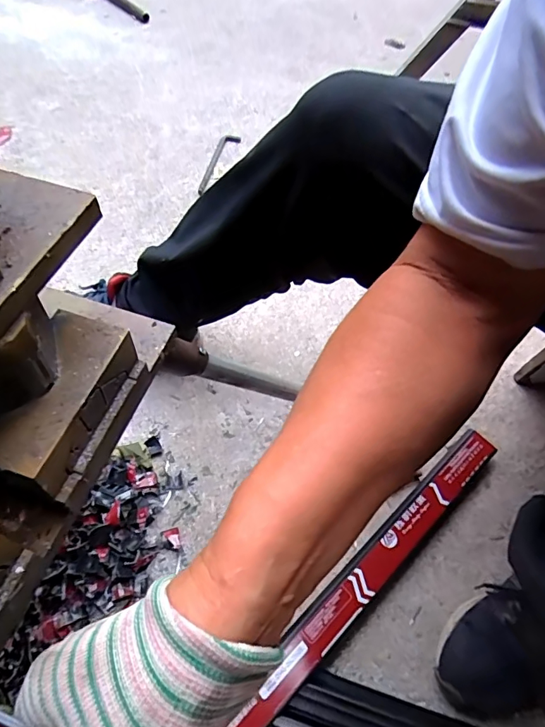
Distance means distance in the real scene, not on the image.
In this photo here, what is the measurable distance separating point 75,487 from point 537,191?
295mm

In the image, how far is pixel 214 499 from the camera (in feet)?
2.03

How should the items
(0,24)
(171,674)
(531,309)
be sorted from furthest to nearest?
(0,24)
(531,309)
(171,674)

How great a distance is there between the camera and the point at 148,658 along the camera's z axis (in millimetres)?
174

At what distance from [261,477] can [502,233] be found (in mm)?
172

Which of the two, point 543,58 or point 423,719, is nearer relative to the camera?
point 543,58

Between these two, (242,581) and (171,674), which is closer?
(171,674)

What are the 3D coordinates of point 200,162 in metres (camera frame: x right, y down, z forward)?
(-0.162, -0.449, 1.018)

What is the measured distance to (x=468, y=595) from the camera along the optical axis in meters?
0.57

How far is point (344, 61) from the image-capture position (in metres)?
1.38

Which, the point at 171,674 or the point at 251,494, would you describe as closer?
the point at 171,674

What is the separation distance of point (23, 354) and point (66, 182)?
89.6 cm

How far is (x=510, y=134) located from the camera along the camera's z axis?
0.686 feet

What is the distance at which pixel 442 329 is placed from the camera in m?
0.26

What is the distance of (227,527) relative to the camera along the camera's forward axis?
209 millimetres

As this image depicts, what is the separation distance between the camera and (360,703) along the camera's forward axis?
503 mm

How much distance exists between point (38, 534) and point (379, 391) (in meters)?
0.23

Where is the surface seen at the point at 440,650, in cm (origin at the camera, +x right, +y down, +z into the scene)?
(19.8, 33.8, 53.4)

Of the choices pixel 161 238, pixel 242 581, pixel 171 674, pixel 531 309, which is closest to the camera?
pixel 171 674

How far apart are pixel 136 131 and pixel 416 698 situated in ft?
3.90

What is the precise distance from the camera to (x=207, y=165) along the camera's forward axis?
1.00 metres

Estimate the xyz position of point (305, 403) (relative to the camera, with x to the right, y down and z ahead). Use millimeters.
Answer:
(19, 23, 262)

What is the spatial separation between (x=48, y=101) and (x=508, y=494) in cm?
129.7
